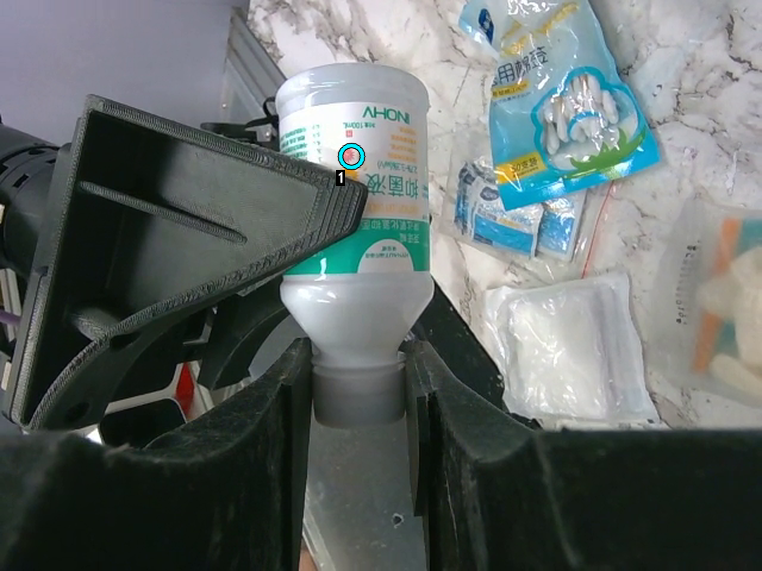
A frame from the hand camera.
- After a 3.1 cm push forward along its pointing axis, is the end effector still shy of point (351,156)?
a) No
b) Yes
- a
